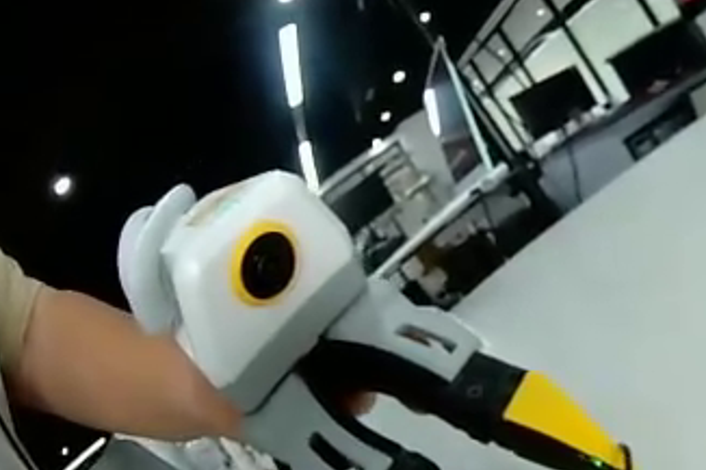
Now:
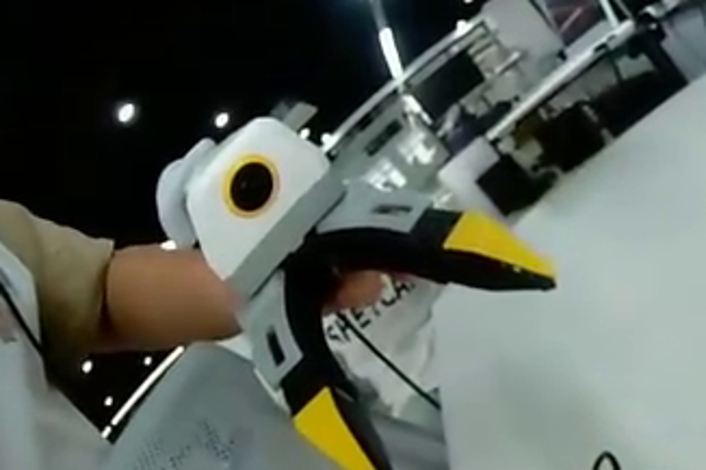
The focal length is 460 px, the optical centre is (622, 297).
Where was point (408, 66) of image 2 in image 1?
[324, 181]
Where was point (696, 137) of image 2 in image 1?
[546, 277]
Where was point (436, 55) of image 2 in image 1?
[351, 173]
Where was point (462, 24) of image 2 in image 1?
[377, 143]
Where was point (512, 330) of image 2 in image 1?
hidden
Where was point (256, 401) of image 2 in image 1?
out of view
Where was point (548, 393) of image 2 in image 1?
out of view
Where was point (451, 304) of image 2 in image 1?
hidden
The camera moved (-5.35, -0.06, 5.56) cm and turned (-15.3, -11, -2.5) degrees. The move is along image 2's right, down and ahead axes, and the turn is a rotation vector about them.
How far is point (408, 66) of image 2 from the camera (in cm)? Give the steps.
In image 1: (324, 181)
Lens distortion: too large to triangulate
Estimated depth: about 396.6 cm
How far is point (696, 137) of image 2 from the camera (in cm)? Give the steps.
In image 1: (546, 277)
Lens distortion: too large to triangulate
Estimated depth: about 40.3 cm
